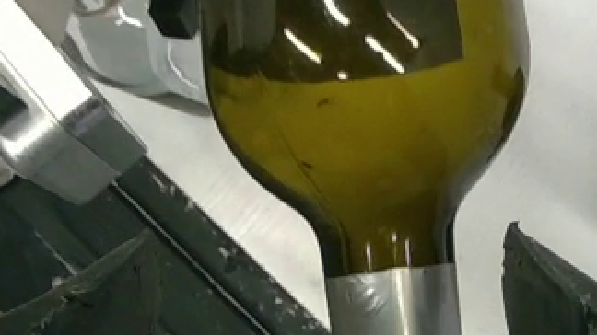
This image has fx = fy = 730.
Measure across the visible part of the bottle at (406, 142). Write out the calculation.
True size ≈ 5.6 cm
Edge pixels: (238, 157), (507, 134)
Apparent size = √((507 - 238)² + (157 - 134)²) = 270 px
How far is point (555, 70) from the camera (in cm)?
45.9
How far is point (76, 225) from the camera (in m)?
0.53
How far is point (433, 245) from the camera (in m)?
0.15
